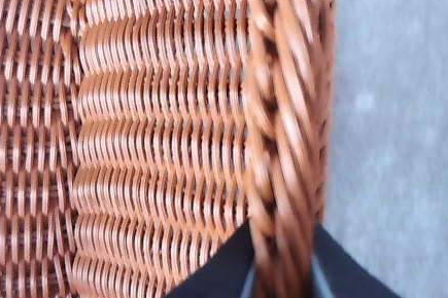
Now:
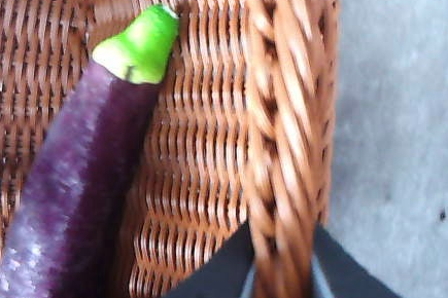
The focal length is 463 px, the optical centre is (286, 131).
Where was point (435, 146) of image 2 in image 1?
hidden
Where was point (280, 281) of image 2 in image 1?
moved
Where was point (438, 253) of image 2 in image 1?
hidden
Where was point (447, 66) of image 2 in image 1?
hidden
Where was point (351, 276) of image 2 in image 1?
on the gripper
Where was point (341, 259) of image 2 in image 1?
on the gripper
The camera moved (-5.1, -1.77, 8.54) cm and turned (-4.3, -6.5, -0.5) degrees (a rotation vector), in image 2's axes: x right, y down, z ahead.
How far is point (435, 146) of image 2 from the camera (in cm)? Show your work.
In image 1: hidden, so can't triangulate
Depth ≈ 19.9 cm
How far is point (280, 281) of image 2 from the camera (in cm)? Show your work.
In image 1: it moved, so can't triangulate
Depth ≈ 9.5 cm
